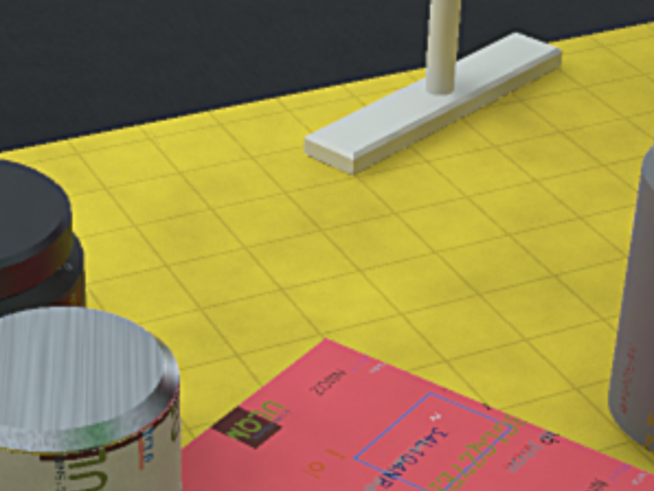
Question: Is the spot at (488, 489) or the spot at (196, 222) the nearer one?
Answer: spot at (488, 489)

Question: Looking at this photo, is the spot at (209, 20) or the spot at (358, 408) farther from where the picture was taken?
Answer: spot at (209, 20)

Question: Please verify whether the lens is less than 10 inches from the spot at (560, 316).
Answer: Nope.

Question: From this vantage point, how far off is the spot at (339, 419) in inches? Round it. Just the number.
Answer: 26

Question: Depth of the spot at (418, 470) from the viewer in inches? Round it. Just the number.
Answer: 25

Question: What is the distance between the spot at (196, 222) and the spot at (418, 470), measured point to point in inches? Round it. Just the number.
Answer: 8

